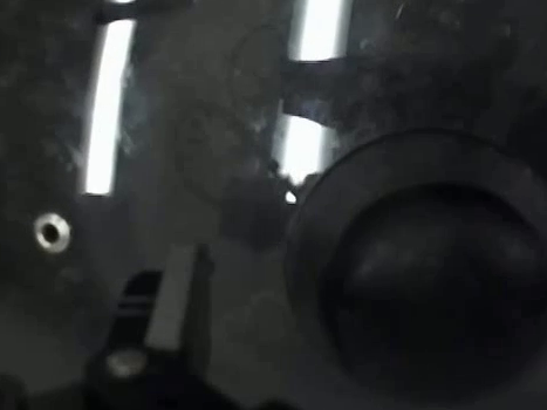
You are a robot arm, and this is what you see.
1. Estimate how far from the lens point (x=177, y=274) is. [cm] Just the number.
14.3
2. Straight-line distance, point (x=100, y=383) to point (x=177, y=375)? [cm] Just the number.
1.0
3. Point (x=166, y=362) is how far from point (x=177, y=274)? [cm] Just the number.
2.7
